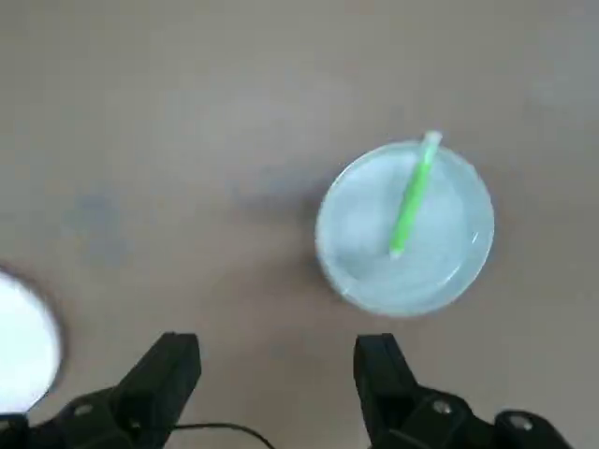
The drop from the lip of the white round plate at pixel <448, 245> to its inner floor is 0.014 m.
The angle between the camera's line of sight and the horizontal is 81 degrees.
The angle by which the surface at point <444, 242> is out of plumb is 87 degrees.
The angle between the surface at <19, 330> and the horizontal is 3 degrees.
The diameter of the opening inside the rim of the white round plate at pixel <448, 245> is 0.176 m.
